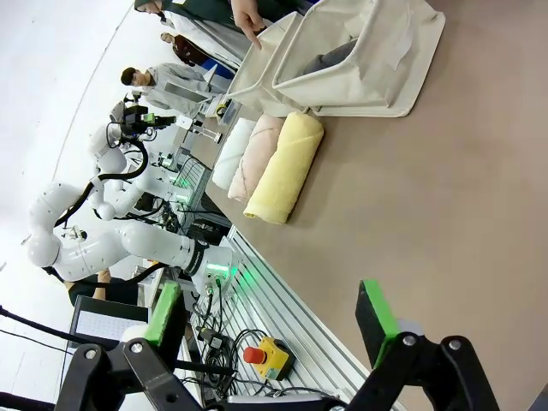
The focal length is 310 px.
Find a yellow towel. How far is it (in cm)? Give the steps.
Position in the image: (285, 167)
Endpoints: (263, 220), (310, 117)
Size in the image = √((310 − 263)² + (220 − 117)²) = 113 px
Physical size ≈ 21.0 cm
Distance = focal length × physical size ÷ size in the image = 310 × 21.0 ÷ 113 = 57.6 cm
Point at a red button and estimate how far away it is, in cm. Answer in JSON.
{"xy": [251, 354], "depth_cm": 63.0}
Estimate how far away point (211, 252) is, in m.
1.060
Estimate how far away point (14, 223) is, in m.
3.811
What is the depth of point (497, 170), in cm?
27.1
